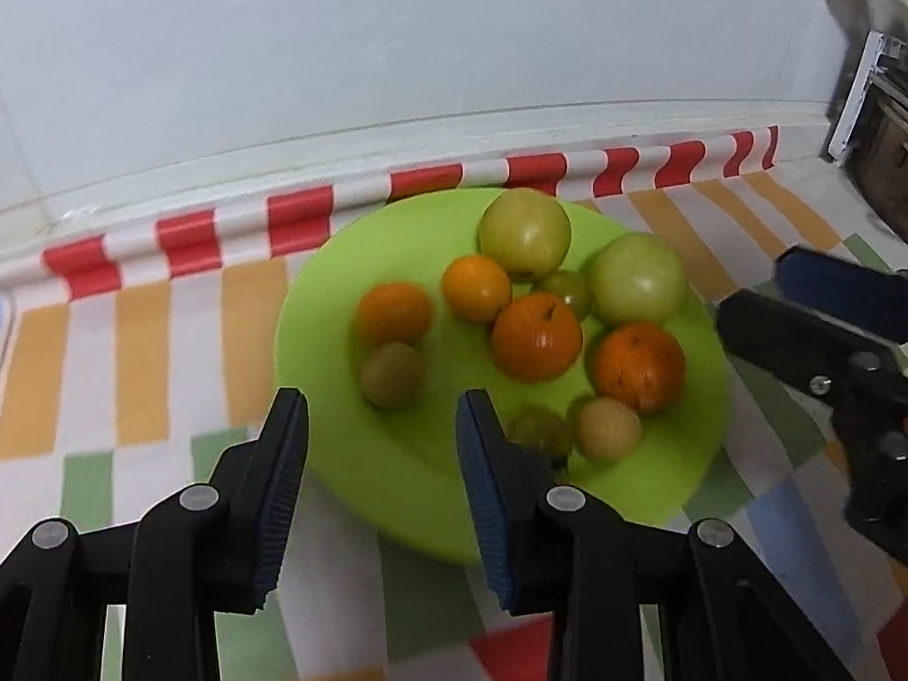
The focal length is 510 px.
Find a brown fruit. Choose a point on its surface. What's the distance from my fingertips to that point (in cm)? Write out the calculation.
Where the fingertips would meet: at (380, 406), depth ≈ 13.1 cm
Brown fruit: at (392, 375), depth ≈ 21.0 cm
Ahead = object depth - fingertip depth = 21.0 - 13.1 = 7.9 cm
Right of the fingertips ≈ 0.5 cm
Down from the fingertips ≈ 0.8 cm
Distance = √(ahead² + right² + down²) = √(7.9² + 0.5² + 0.8²) = 8.0 cm
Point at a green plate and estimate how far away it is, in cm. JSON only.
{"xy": [320, 273], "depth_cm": 25.8}
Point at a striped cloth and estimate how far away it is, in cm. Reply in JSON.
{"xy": [121, 375], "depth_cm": 23.5}
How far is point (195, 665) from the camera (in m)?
0.04
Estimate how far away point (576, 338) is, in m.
0.21
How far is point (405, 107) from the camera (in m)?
0.28
